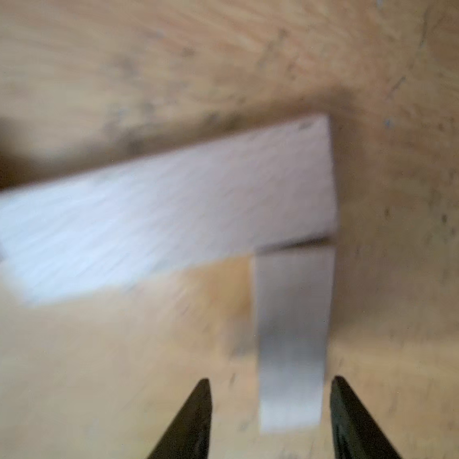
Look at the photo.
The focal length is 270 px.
Prompt: Work out how far left or right the tilted plank at (158,209) is from the claw. Reply in plain English.
Response: About 2.8 cm to the left, I think.

Prompt: is it lined up with the short pale plank at (292,334) within 1 cm or not
Response: No.

Prompt: Estimate depth: the tilted plank at (158,209). Reply in plain English.
Response: Close to 6.9 cm.

